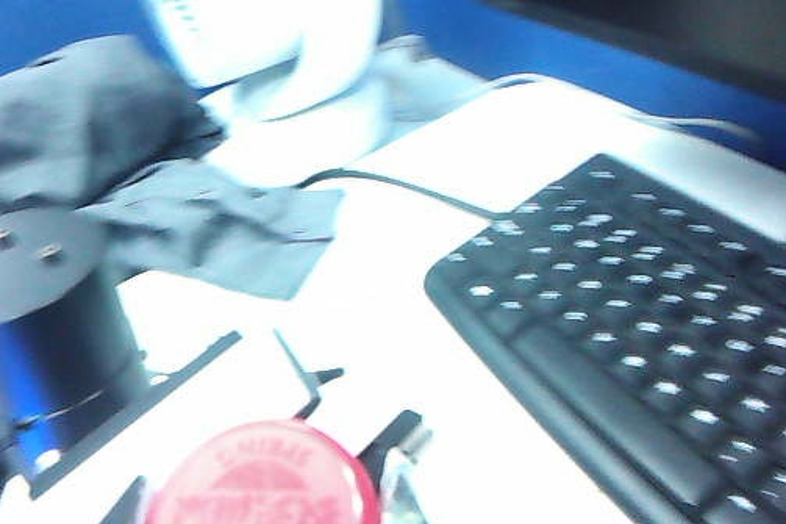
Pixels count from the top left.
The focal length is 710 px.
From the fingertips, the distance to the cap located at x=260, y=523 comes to 0.6 cm.
